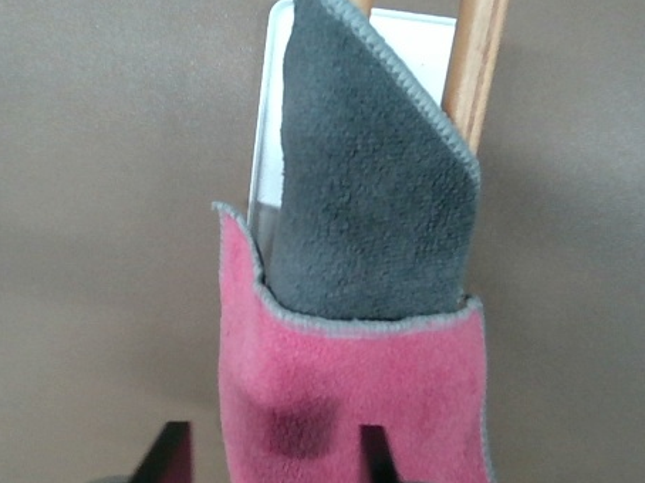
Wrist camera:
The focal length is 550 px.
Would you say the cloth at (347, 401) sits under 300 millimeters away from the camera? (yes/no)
yes

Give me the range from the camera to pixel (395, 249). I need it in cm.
16.6 centimeters

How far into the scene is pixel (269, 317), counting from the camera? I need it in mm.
166 millimeters

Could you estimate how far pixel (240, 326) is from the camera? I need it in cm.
18.2 centimeters

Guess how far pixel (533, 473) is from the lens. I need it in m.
0.323 meters

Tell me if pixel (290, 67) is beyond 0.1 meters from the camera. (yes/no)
yes

